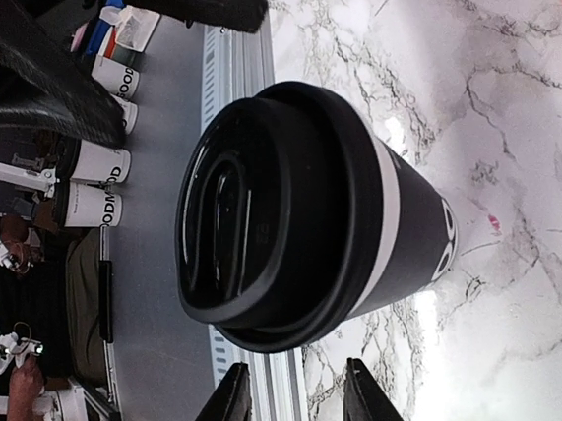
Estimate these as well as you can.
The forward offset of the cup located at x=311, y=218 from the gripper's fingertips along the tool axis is 0.7 centimeters.
